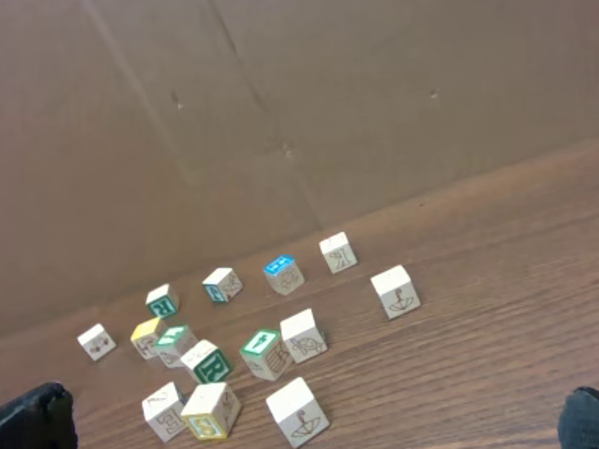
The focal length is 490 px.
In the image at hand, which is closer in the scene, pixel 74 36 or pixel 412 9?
pixel 412 9

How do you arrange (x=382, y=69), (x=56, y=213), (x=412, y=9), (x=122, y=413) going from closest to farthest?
(x=122, y=413), (x=412, y=9), (x=382, y=69), (x=56, y=213)

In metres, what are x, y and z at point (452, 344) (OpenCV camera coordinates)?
(0.115, 0.090, 0.354)

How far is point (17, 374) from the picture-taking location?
2.238 feet

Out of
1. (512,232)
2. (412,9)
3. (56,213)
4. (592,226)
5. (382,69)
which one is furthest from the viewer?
(56,213)

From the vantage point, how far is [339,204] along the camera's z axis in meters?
0.635

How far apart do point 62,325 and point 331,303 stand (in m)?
0.506

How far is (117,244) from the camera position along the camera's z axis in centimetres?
73.8

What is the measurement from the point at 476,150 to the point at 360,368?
322 millimetres

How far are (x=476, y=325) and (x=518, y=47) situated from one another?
12.68 inches

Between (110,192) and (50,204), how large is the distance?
0.342 ft

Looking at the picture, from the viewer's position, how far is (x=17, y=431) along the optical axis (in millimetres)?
80

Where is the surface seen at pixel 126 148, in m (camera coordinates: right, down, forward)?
(-0.227, -0.100, 0.659)

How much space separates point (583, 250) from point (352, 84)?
0.309m

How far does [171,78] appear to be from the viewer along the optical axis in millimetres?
602

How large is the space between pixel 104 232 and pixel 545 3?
64.0 centimetres

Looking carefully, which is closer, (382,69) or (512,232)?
(512,232)

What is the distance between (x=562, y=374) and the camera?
0.288 m

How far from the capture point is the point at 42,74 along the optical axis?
63.3cm

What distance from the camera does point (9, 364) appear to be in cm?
72.9

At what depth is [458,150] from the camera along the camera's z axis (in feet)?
1.877

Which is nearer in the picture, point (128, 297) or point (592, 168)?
point (592, 168)

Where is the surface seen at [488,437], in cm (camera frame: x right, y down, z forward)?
(11.2, 12.5, 27.5)
